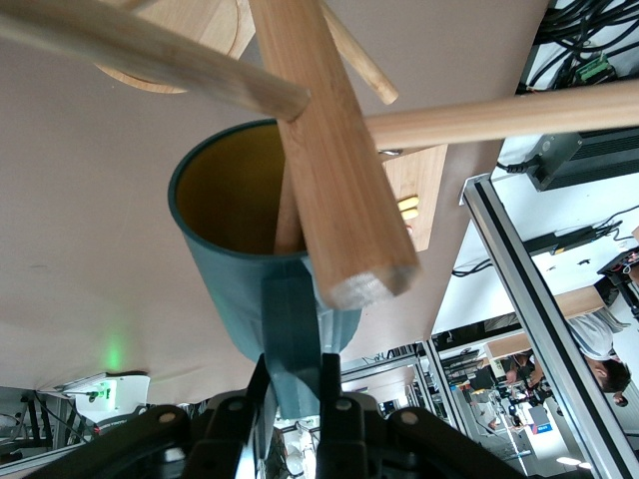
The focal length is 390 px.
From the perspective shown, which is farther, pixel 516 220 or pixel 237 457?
pixel 516 220

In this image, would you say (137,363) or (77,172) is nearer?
(77,172)

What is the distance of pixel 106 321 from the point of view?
0.776 meters

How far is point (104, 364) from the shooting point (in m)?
1.012

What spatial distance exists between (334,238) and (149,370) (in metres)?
1.254

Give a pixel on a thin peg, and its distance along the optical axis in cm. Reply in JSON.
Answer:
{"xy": [287, 215], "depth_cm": 13.5}

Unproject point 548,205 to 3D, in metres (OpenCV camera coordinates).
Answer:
(0.473, -0.081, 0.805)

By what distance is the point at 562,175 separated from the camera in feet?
1.911

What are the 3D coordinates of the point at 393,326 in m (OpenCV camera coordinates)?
(0.257, 0.299, 1.394)

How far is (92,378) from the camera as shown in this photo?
1.078 meters

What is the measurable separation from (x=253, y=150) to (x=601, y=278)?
1882 mm

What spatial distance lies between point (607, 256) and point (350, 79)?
1.302 m

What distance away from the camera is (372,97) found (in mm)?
427

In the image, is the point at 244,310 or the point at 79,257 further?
the point at 79,257

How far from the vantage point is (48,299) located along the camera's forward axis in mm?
644

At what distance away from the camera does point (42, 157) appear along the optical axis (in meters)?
0.390

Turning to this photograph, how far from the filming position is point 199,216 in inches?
6.75

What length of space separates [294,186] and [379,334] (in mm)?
1421
